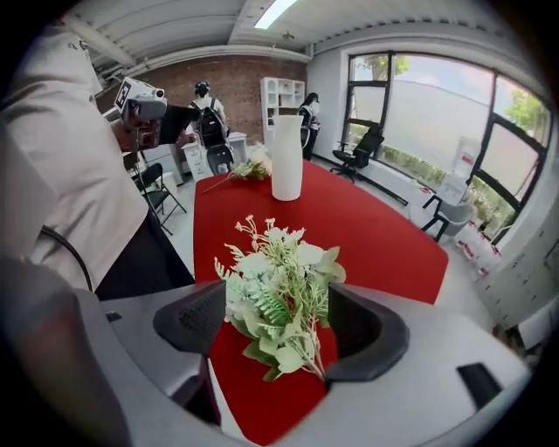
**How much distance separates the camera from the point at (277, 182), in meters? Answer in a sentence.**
Seen from the camera, the point at (277, 182) lies at a depth of 0.37 meters.

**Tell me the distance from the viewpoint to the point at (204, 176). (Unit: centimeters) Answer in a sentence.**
Seen from the camera, the point at (204, 176) lies at a depth of 244 centimeters.

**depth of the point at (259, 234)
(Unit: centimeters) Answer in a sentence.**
The point at (259, 234) lies at roughly 31 centimeters from the camera.

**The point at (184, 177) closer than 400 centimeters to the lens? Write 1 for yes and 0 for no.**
1

